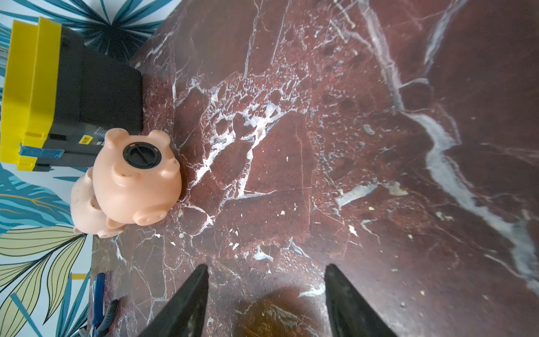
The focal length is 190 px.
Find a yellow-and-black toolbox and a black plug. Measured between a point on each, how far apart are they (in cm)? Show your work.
Yellow-and-black toolbox: pixel (58, 95), depth ≈ 30.1 cm
Black plug: pixel (141, 156), depth ≈ 25.5 cm
Gap across the image ≈ 18.7 cm
Depth gap = 30.1 - 25.5 = 4.6 cm
Straight-line distance = √(gap across the image² + depth gap²) = √(18.7² + 4.6²) = 19.3 cm
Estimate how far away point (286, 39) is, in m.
0.20
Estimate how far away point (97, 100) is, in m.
0.35
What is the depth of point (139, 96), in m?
0.42
